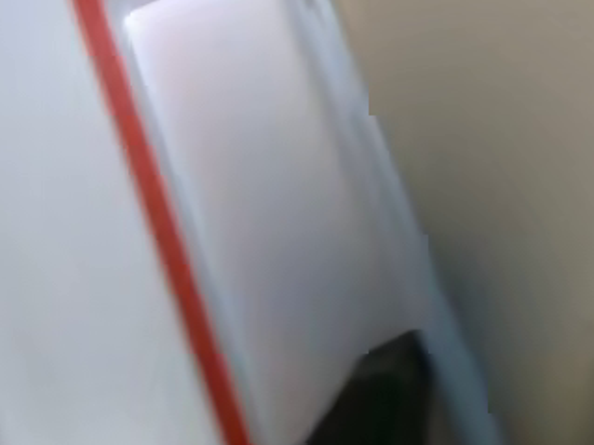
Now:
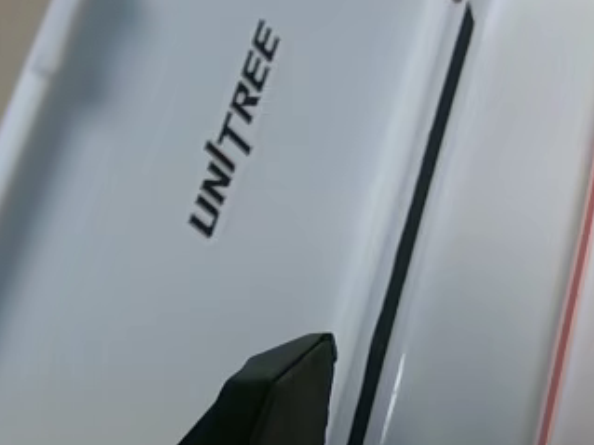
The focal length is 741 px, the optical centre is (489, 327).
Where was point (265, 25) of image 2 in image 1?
out of view
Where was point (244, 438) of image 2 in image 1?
on the gripper
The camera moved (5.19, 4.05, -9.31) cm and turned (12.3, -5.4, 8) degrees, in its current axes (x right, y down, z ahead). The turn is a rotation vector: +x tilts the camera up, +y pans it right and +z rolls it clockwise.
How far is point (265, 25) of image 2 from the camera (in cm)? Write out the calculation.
Match in image 1: out of view, so can't triangulate
Depth by eye ≈ 17.1 cm
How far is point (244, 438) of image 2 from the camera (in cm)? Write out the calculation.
Match in image 1: it moves with the camera, so can't triangulate
Depth by eye ≈ 9.0 cm
